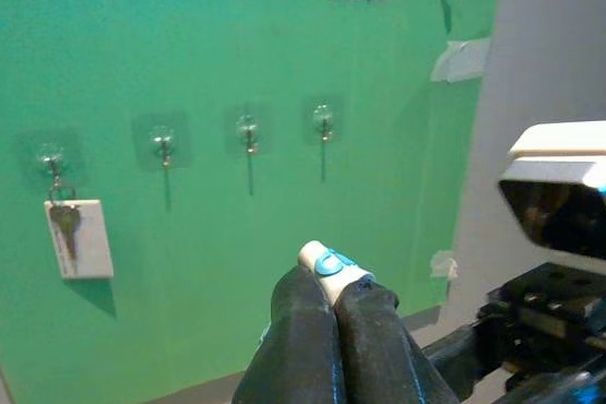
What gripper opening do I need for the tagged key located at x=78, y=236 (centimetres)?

Roughly 5.0 centimetres.

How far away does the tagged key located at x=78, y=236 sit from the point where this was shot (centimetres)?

Roughly 41.8 centimetres.

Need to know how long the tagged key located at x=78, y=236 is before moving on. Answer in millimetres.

Roughly 79 millimetres.

